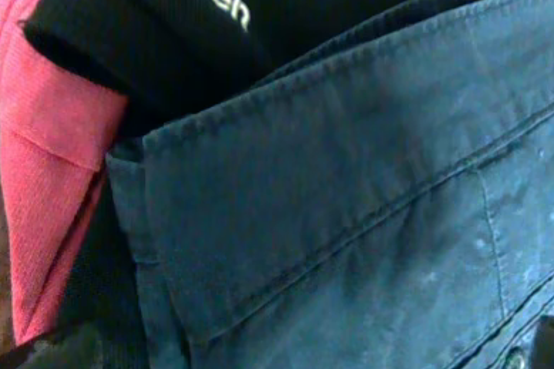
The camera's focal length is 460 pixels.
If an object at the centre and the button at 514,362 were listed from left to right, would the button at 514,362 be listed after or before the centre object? After
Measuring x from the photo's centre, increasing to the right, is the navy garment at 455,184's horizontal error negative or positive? Positive
